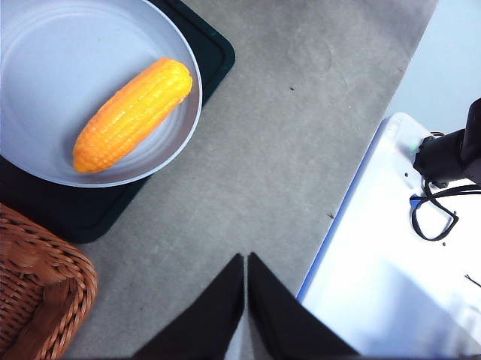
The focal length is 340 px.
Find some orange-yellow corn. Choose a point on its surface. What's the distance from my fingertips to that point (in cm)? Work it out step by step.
Where the fingertips would meet: at (248, 262), depth ≈ 12.3 cm
Orange-yellow corn: at (133, 112), depth ≈ 30.3 cm
Ahead = object depth − fingertip depth = 30.3 − 12.3 = 18.0 cm
Right of the fingertips ≈ -10.1 cm
Down from the fingertips ≈ -9.0 cm
Distance = √(ahead² + right² + down²) = √(18.0² + (-10.1)² + (-9.0)²) = 22.5 cm
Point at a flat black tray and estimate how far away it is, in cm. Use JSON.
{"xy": [91, 214], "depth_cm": 31.9}
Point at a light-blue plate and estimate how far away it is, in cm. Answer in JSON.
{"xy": [45, 67], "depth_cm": 32.3}
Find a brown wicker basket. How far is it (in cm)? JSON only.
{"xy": [37, 285], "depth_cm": 28.5}
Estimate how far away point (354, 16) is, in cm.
49.1
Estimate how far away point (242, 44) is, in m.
0.417
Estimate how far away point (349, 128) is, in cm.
45.1
